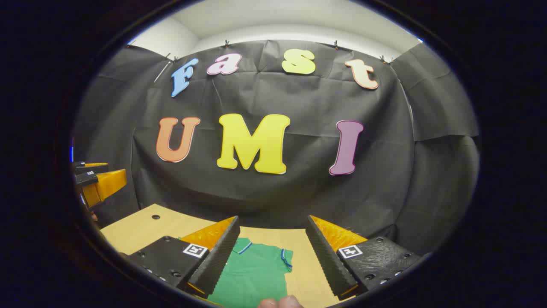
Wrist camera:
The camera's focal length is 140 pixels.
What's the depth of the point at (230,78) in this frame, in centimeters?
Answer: 61.3 centimeters.
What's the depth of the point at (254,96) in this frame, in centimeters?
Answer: 62.4 centimeters.
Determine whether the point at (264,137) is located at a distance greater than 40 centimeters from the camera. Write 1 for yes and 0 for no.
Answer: 1
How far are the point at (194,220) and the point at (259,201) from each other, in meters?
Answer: 0.387 meters.
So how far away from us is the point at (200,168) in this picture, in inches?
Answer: 24.9 inches.
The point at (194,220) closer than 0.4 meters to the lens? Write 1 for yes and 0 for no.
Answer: 0
